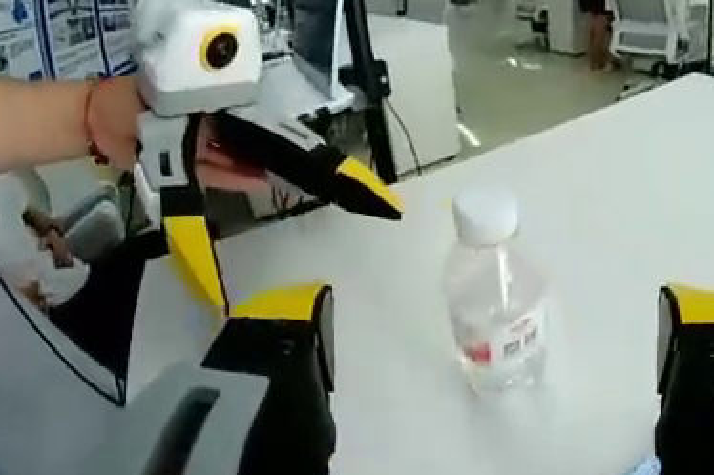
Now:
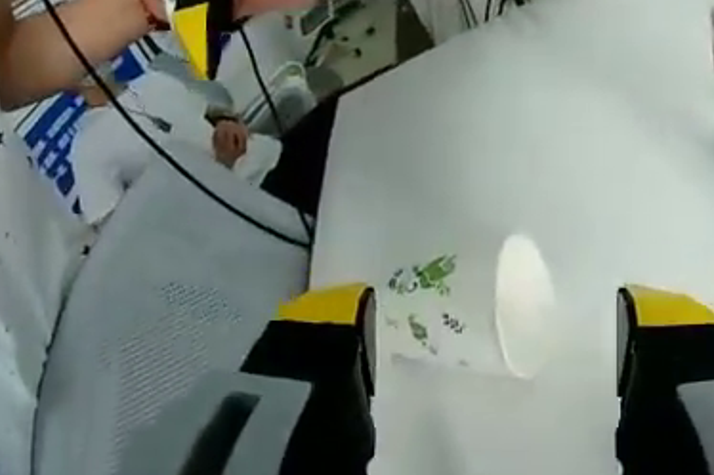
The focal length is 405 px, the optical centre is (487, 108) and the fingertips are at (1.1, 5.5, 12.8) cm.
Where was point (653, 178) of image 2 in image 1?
[408, 407]
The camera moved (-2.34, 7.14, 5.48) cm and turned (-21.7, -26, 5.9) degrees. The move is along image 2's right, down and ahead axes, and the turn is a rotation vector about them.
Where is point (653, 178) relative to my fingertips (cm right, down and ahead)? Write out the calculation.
In image 1: (408, 407)
Lens distortion: too large to triangulate
Depth ≈ 23.9 cm
Right of the camera ≈ 10.5 cm
Down from the camera ≈ 4.4 cm
Offset = (right, down, depth) - fingertips = (10.5, 4.4, 23.9) - (1.1, 5.5, 12.8) = (9.4, -1.1, 11.1) cm
Between the fingers? no
